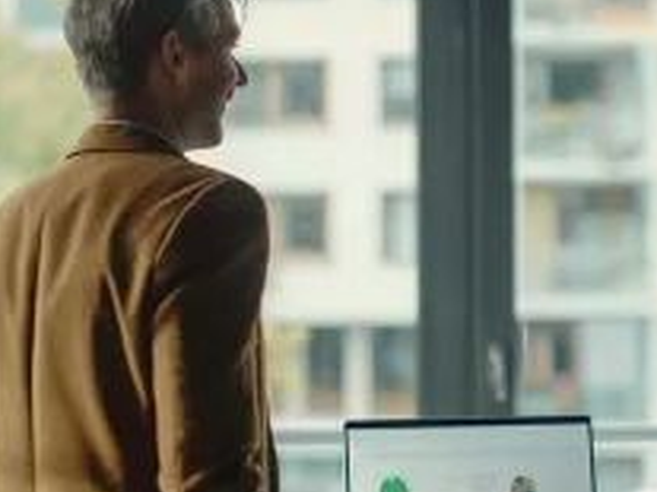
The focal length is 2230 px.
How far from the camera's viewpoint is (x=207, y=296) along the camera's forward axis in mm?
2342

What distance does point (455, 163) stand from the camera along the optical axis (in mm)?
4623

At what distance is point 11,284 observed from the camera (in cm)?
253

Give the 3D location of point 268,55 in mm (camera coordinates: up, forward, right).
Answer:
(407, 4774, -128)

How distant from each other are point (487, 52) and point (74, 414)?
230cm

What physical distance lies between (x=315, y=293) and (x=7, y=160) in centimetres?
71

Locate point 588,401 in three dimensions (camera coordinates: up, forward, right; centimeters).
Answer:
(-33, 469, 55)

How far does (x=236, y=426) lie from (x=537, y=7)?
8.06ft

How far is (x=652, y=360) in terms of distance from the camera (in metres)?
4.69

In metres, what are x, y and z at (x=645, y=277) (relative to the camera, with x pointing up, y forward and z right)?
(-0.07, 4.67, 0.67)

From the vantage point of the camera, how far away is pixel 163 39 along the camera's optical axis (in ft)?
8.29

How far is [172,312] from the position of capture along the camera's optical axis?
234 centimetres

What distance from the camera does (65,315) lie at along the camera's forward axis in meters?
2.44

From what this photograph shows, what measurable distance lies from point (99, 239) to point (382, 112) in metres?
2.34

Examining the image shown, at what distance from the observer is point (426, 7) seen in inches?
182

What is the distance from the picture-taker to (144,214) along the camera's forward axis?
94.6 inches

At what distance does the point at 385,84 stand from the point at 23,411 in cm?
231
